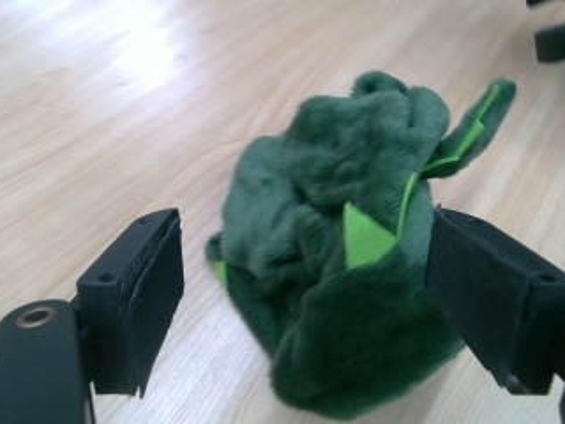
(1) Judging from the image, how far is the point at 293,34 from the point at 2,30 in m?
Solution: The direct distance between the point at 293,34 and the point at 2,30 works out to 0.252 metres.
(2) Compute the depth of the point at 2,30 in camera coordinates. Use m.
Solution: From where the picture was taken, the point at 2,30 is about 0.314 metres away.
(3) Can you tell how far the point at 424,377 is from the camera in m?
Solution: The camera depth at the point at 424,377 is 0.132 metres.
(4) Work out which of the point at 376,20 and the point at 53,246 is closer to the camera.
Solution: Between the point at 376,20 and the point at 53,246, the lens is nearest to the point at 53,246.
(5) How far off is the point at 293,34 from whoever took this picture in m?
Solution: Relative to the camera, the point at 293,34 sits at a depth of 0.336 metres.
(6) dist the point at 424,377 to the point at 53,246 in m?
Solution: The point at 424,377 and the point at 53,246 sit about 0.203 metres from each other.
(7) what is distance between the point at 304,403 and the point at 376,20
Use m.
Solution: The point at 376,20 lies at a distance from the point at 304,403 of about 0.336 metres.
(8) Camera distance of the point at 323,198 in m?
Solution: The range from the camera to the point at 323,198 is 0.149 metres.
